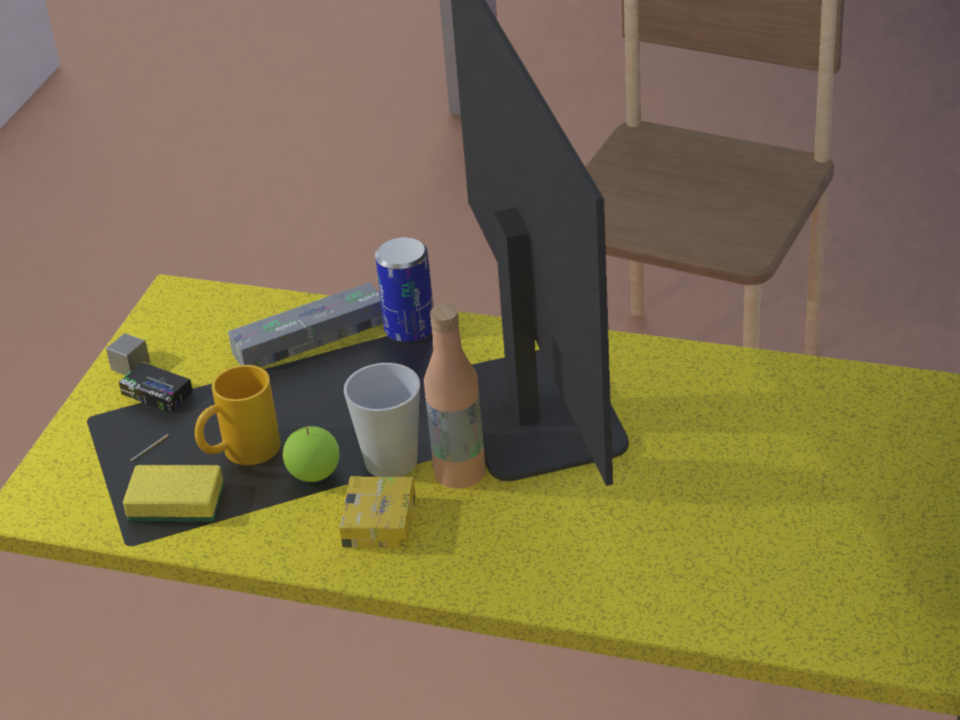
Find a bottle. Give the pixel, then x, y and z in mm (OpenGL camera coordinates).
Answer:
[453, 405], at (-29, -51, -2058)

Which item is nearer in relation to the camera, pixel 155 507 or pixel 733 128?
pixel 155 507

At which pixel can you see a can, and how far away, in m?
(405, 289), 2.303 m

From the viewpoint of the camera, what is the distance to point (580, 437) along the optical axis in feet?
7.133

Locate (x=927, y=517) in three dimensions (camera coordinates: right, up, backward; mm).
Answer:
(494, -174, -2043)

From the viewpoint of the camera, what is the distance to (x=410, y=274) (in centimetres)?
229.2

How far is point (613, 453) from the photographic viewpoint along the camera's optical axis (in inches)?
84.64

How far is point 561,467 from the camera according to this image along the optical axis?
7.023ft

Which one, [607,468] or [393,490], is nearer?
[607,468]

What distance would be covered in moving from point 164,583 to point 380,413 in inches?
55.09

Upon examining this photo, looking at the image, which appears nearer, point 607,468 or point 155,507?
point 607,468

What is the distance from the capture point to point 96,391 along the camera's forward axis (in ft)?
7.624

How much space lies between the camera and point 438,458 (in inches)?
83.35

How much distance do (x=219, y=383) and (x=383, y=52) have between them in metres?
2.834

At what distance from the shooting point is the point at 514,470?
2.136 metres

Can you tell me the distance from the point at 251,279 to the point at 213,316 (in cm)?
167.4

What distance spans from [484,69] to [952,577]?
758 millimetres

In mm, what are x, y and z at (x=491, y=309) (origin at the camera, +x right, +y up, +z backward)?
(25, 108, -3947)

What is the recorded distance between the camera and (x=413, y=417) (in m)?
2.110
